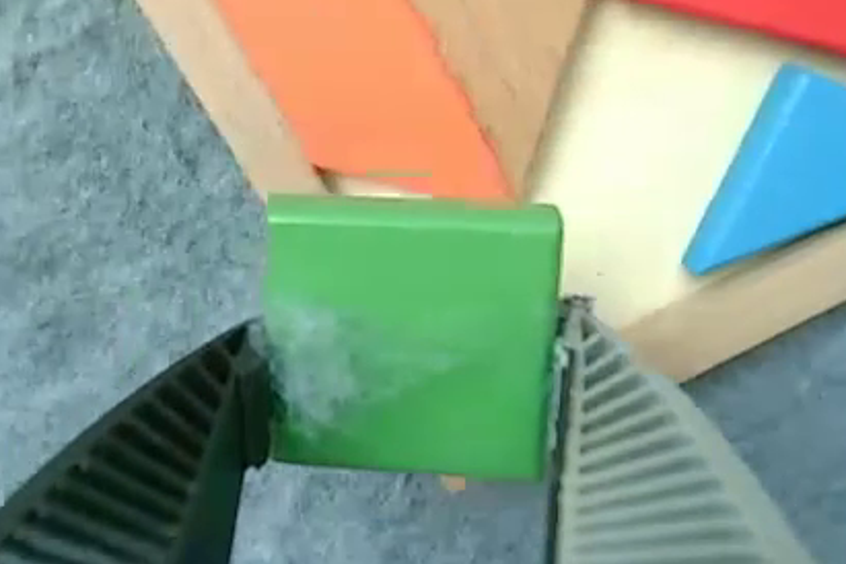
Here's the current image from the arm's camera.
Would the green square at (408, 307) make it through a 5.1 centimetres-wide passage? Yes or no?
yes
